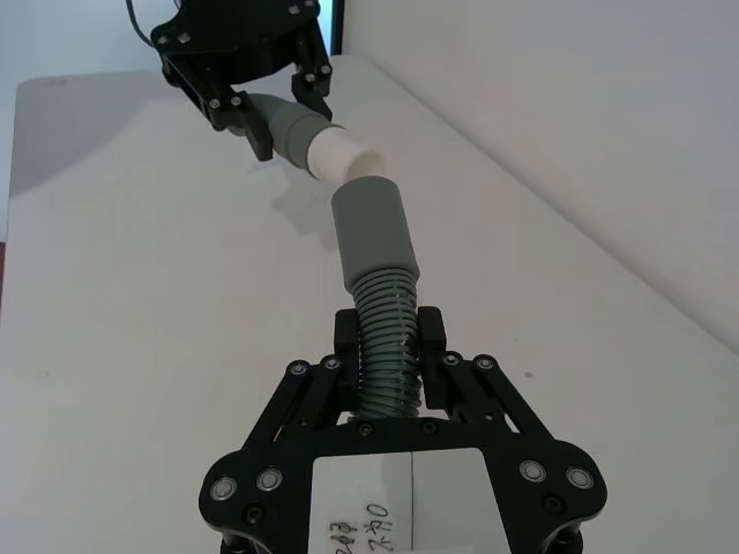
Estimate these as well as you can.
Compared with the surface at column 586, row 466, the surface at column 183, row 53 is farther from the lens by 109 millimeters.
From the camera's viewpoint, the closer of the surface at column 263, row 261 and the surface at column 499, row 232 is the surface at column 263, row 261.
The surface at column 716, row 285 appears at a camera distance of 361 millimeters.
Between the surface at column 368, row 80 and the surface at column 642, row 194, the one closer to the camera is the surface at column 642, row 194.
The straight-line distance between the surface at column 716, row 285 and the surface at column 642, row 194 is 96 millimeters.
